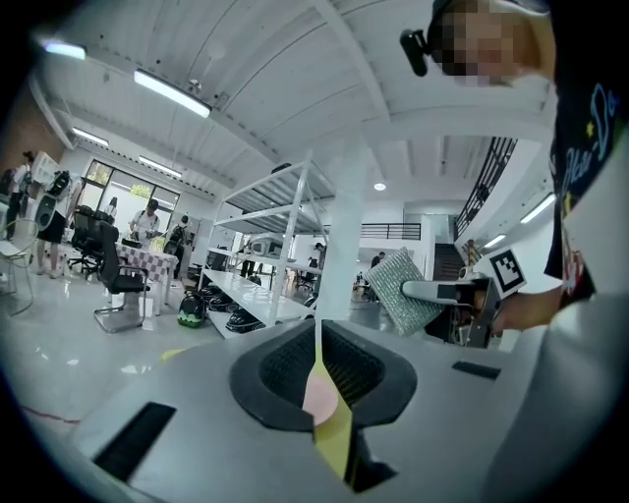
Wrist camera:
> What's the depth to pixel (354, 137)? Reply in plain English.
It's roughly 1.57 m from the lens.
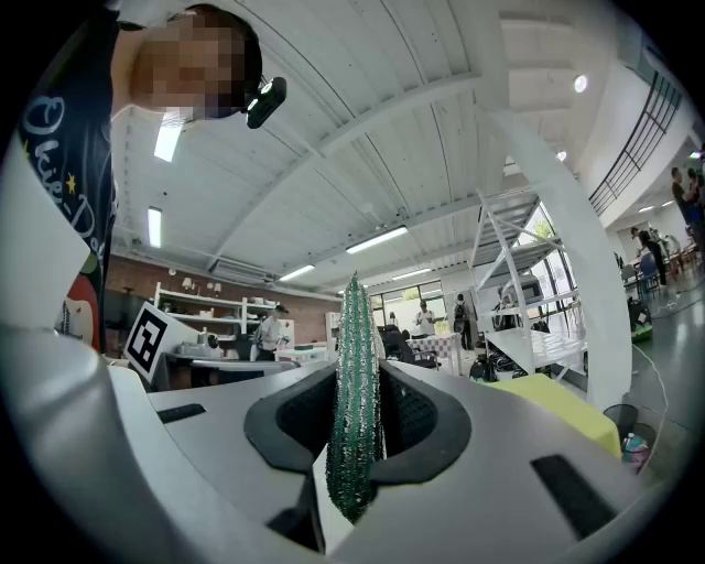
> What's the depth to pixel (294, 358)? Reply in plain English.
It's roughly 2.47 m from the lens.
